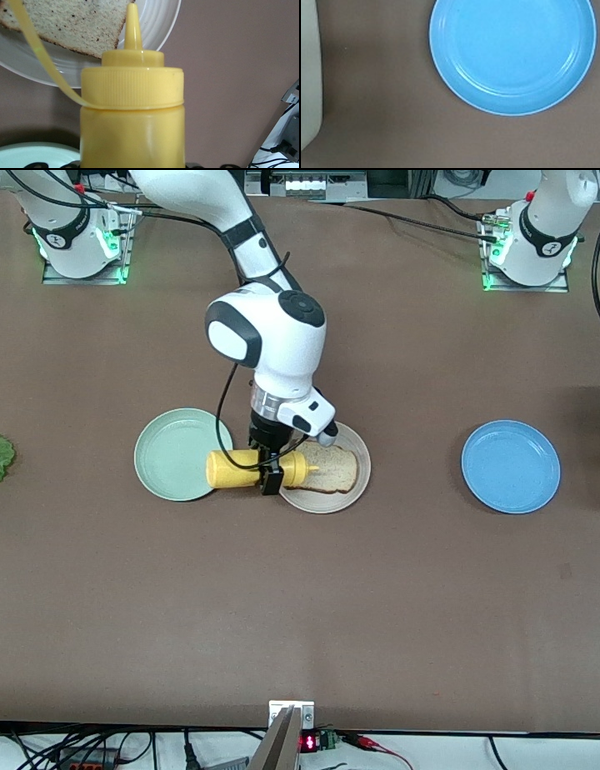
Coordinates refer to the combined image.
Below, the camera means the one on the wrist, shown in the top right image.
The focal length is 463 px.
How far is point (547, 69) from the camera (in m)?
0.570
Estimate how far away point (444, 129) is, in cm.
59.9
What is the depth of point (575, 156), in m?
0.595
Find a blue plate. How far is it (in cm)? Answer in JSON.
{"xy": [512, 34], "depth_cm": 56.7}
